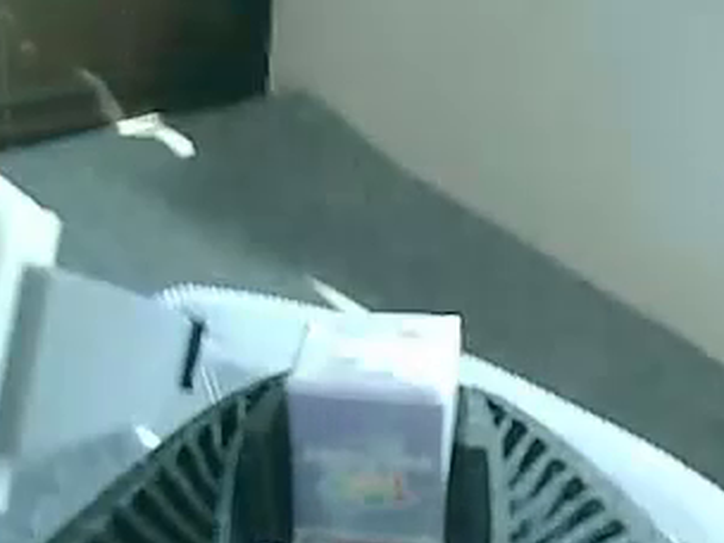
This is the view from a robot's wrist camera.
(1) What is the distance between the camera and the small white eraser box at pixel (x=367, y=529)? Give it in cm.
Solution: about 12.2 centimetres
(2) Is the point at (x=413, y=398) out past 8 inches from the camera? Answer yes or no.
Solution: no
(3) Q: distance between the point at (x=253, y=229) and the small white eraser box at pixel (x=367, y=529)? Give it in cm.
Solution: about 51.8 centimetres
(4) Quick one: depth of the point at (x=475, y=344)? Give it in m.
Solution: about 0.555 metres
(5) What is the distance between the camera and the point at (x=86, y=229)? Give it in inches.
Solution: about 24.4 inches
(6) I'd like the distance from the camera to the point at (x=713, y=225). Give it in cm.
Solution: about 53.6 centimetres
